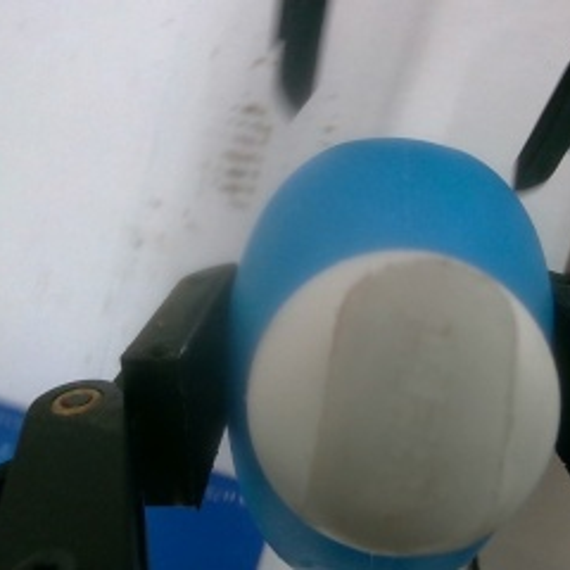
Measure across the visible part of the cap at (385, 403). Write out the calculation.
Real size ≈ 4.2 cm
Opposite edges: (248, 403), (556, 403)
Size in the image = 556 - 248 = 308 px
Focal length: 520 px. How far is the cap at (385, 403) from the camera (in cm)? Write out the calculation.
Depth = focal length · real size / size in the image = 520 · 4.2 / 308 = 7.1 cm
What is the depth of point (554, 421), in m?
0.070
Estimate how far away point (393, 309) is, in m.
0.067
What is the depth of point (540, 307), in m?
0.086
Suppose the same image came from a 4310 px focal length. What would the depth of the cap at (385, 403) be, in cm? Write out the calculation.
Depth = focal length · real size / size in the image = 4310 · 4.2 / 308 = 58.8 cm
